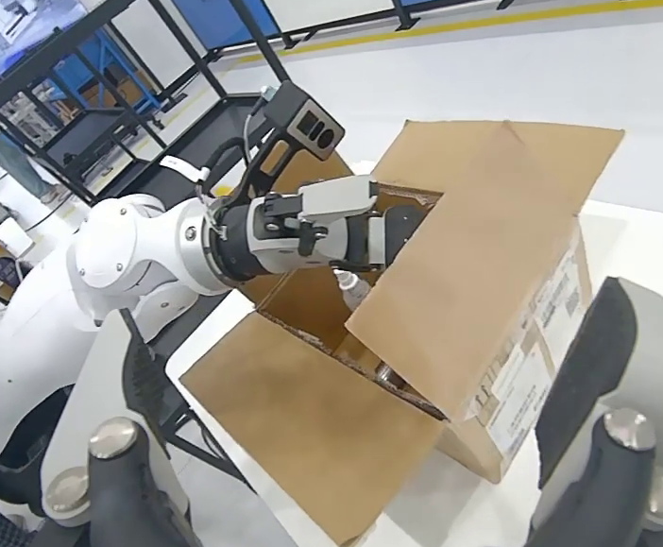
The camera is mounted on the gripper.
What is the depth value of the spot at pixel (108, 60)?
roughly 395.8 cm
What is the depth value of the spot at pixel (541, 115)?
roughly 174.1 cm
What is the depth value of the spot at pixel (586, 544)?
roughly 6.1 cm
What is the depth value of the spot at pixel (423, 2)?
roughly 284.0 cm
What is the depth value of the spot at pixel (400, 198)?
roughly 59.8 cm
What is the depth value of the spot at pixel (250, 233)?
roughly 32.7 cm
